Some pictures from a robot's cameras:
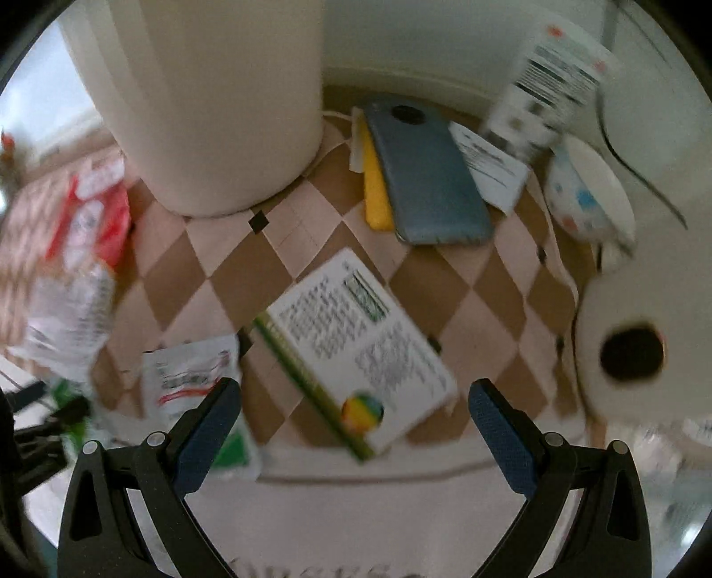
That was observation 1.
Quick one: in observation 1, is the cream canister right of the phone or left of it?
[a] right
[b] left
b
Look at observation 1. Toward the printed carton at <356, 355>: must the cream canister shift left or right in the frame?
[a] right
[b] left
a
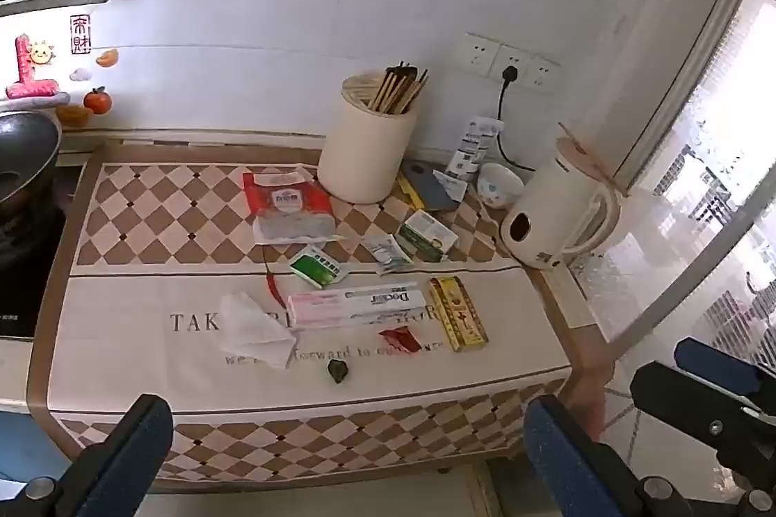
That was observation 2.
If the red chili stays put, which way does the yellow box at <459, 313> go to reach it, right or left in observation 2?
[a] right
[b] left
b
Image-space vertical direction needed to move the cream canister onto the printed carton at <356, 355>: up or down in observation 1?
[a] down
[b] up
a
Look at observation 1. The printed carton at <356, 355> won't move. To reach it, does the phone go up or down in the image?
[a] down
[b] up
a
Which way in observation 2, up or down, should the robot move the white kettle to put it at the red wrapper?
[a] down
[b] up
a
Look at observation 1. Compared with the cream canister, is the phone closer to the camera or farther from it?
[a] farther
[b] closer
a
